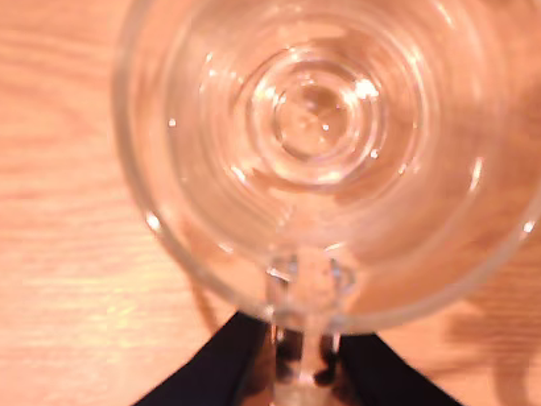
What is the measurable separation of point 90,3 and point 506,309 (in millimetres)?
169

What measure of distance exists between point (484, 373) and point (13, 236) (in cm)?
16.2

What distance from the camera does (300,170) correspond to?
0.201 m

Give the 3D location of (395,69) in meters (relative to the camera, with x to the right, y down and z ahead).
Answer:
(0.040, -0.043, 0.191)

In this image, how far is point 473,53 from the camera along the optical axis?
0.618 feet

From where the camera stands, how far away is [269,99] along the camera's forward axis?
7.82 inches

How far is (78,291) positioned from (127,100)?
67 millimetres

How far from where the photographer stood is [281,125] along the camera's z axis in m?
0.199

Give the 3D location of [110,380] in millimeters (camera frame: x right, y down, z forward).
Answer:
(-54, 60, 207)

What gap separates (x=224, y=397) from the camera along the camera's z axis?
3.43 inches

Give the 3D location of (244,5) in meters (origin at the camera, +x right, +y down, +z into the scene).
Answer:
(-0.008, -0.064, 0.193)

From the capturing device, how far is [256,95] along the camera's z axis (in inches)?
7.84

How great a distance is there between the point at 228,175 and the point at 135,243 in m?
0.039

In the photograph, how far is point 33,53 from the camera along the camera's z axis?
0.658ft

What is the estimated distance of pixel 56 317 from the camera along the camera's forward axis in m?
0.207

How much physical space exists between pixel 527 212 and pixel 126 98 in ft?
0.448

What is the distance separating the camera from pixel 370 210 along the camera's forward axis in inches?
7.80
